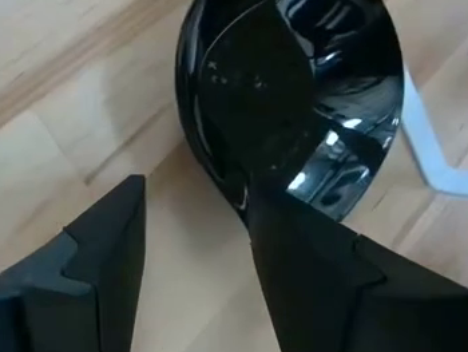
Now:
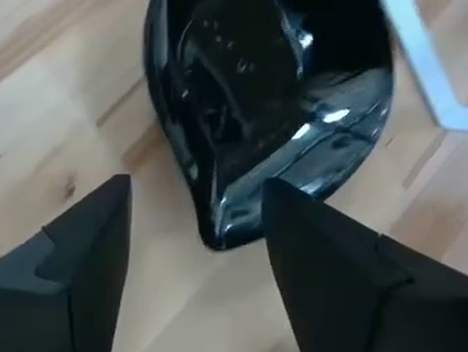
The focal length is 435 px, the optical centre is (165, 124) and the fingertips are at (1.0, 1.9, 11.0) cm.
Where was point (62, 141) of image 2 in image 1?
[50, 197]
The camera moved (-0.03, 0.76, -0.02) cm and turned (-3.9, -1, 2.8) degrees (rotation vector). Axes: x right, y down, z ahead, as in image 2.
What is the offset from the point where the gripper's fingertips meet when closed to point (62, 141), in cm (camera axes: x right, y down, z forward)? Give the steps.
Same point in image 1: (50, 197)
Lens distortion: small
With the camera's turn undone = (50, 197) rotated by (3.9, 1, -2.8) degrees = (62, 172)
Shift in y = 172 − 141 = 31 px
Pixels from centre = 172 − 124 = 48 px
Depth = (focal length × move down − pixels from centre × move ahead) ÷ shift = (435 × 0.76 − 48 × (-0.02)) ÷ 31 = (330.6 − (-0.96)) ÷ 31 = 331.56 ÷ 31 = 10.7 cm
Right of the camera = (x − centre x) × depth ÷ focal length = (62 − 165) × 10.7 ÷ 435 = -2.5 cm
Down from the camera = (y − centre y) × depth ÷ focal length = (141 − 124) × 10.7 ÷ 435 = 0.4 cm
From the fingertips = (right, down, depth) − fingertips = (-2.5, 0.4, 10.7) − (1.0, 1.9, 11.0) = (-3.5, -1.5, -0.3) cm
Would closing now pinch that exact spot? maybe
